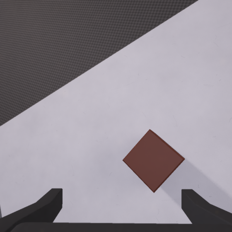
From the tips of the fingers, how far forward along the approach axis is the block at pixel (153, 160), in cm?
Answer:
3.1 cm
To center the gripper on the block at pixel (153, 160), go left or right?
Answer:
Right
